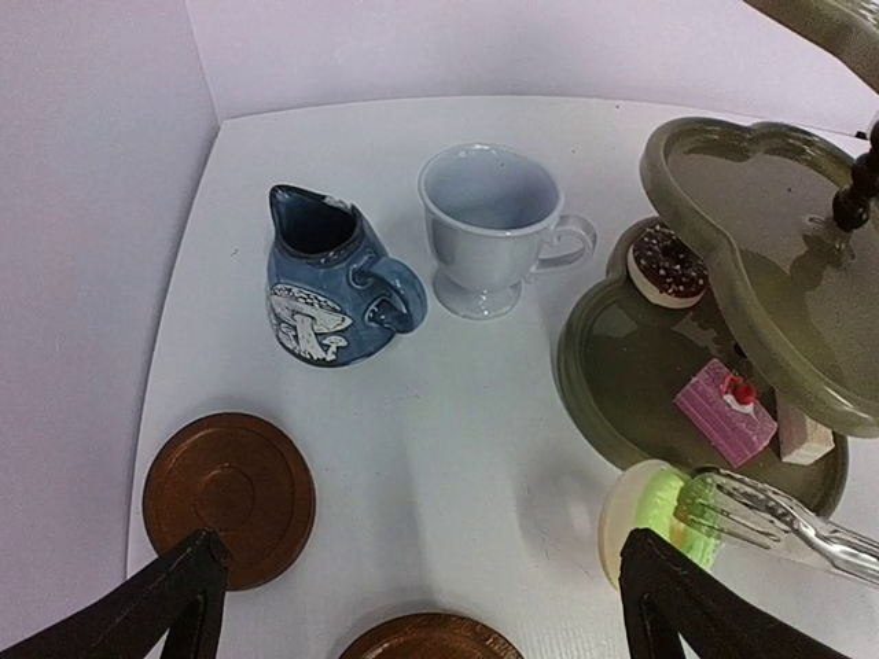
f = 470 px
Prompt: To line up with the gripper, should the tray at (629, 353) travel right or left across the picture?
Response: Left.

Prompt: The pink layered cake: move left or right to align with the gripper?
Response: Left.

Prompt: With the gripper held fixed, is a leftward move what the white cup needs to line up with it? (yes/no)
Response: Yes.

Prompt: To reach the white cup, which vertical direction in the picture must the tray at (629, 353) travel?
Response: Up.

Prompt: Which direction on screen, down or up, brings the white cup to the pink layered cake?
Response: Down.

